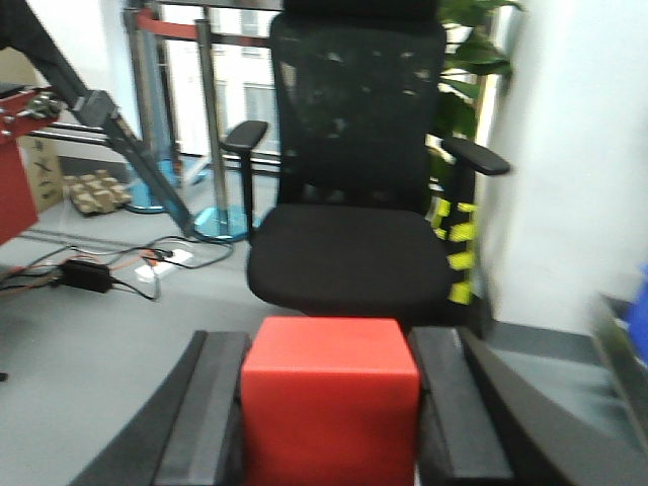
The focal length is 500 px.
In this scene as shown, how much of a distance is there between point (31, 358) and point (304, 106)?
3.522 feet

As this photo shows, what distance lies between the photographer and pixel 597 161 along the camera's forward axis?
1.447 metres

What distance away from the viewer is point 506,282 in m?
1.626

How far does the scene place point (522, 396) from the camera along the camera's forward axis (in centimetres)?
8.1

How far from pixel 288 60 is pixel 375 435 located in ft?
4.629

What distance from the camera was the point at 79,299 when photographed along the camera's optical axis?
172.1cm

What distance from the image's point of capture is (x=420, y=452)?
0.088m

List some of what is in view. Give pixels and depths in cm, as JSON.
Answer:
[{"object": "black office chair", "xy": [349, 182], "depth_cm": 154.0}, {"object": "magnetic block", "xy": [329, 400], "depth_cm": 8.9}]

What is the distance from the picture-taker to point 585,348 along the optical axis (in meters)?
1.588

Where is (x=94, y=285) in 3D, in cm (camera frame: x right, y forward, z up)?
(-81.1, 177.0, -21.4)

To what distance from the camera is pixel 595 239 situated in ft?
4.833

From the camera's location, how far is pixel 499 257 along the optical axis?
5.548 feet

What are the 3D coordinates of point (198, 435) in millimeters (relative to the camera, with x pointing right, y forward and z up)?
(-19, 76, -32)

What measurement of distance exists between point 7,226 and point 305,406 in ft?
5.146

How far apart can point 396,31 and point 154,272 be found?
119.5 cm

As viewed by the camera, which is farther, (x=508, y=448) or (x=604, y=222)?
(x=604, y=222)

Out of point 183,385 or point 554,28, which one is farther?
point 554,28
